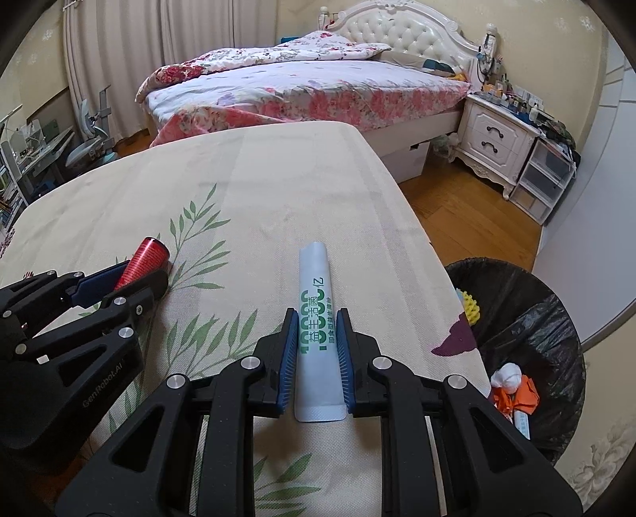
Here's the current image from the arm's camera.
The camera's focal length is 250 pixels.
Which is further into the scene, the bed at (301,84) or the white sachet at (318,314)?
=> I'd go with the bed.
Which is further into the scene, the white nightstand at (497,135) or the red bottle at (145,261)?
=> I'd go with the white nightstand.
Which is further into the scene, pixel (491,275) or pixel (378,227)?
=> I'd go with pixel (491,275).
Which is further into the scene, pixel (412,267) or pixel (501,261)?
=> I'd go with pixel (501,261).
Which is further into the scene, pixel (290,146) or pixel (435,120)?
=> I'd go with pixel (435,120).
